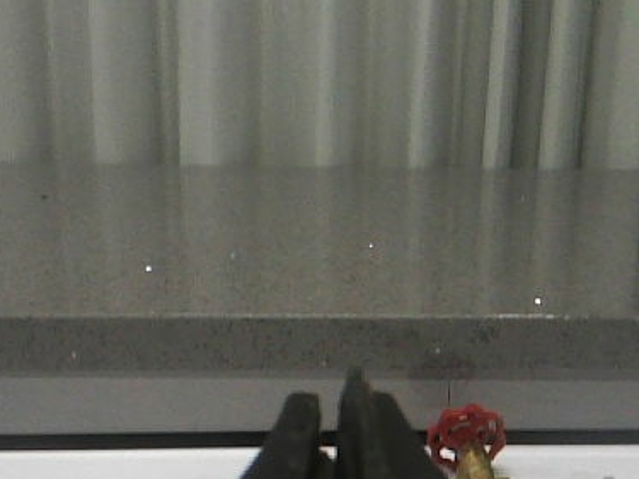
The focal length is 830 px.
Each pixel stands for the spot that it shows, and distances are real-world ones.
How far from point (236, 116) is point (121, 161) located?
171 mm

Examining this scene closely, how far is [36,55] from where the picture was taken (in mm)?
1150

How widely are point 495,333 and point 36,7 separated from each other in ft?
2.779

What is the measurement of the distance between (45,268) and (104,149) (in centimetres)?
53.0

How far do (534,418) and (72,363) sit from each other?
0.322m

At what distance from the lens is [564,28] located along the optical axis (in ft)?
3.790

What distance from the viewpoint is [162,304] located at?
584 millimetres

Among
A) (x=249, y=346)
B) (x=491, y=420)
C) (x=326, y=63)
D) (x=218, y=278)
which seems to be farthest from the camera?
(x=326, y=63)

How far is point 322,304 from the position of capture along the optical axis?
58.7 centimetres

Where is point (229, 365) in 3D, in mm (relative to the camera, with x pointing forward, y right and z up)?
(571, -62, -86)

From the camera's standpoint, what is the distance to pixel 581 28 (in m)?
1.166

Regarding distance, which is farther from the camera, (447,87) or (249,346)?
(447,87)

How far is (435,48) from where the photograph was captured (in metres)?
1.154

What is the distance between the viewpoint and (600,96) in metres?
1.196

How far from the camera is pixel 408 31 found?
1159 millimetres

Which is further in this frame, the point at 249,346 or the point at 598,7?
the point at 598,7

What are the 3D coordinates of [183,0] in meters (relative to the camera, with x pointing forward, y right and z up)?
(1.142, -0.183, 0.320)

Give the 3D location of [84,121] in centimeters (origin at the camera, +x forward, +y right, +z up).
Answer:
(117.1, -32.4, 16.2)

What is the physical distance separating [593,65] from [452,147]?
8.99 inches

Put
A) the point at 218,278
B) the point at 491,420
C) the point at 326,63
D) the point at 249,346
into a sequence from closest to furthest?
the point at 491,420
the point at 249,346
the point at 218,278
the point at 326,63

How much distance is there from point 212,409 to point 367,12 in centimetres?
75.5

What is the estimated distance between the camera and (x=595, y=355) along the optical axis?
1.871 feet

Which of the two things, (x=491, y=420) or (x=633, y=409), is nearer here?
(x=491, y=420)
